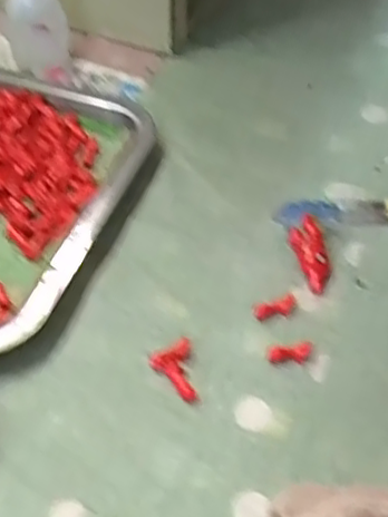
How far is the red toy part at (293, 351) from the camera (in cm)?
37.7
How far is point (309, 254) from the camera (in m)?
0.40
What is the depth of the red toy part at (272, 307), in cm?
39.0
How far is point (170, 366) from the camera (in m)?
0.37
